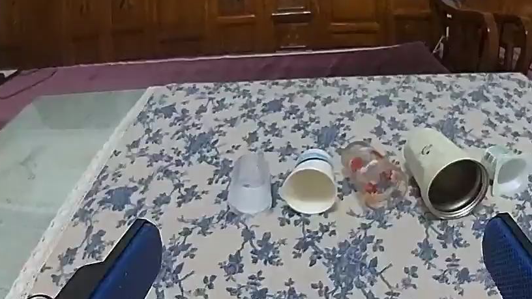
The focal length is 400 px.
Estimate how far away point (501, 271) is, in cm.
10.1
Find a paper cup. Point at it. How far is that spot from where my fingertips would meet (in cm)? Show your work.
Where the fingertips would meet: at (322, 211), depth ≈ 13.1 cm
Paper cup: at (311, 192), depth ≈ 53.0 cm
Ahead = object depth − fingertip depth = 53.0 − 13.1 = 39.9 cm
Right of the fingertips ≈ -1.6 cm
Down from the fingertips ≈ 7.9 cm
Total distance = √(ahead² + right² + down²) = √(39.9² + (-1.6)² + 7.9²) = 40.7 cm
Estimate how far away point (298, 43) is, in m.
1.61
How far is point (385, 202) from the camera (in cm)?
55.2
